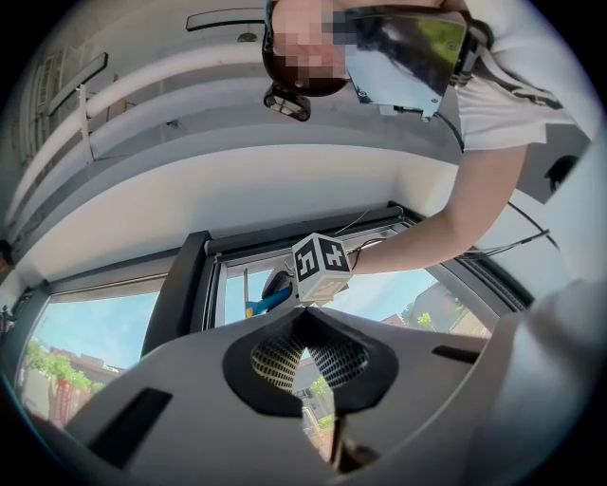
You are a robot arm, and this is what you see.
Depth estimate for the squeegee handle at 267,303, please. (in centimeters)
28.0 centimeters
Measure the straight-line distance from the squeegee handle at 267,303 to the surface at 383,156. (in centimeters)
68.3 centimeters
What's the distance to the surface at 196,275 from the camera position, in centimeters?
30.5 centimeters
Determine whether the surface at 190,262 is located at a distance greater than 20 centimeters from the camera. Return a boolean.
true
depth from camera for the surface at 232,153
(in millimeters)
353 millimeters
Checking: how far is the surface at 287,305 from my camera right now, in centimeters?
25.0 centimeters
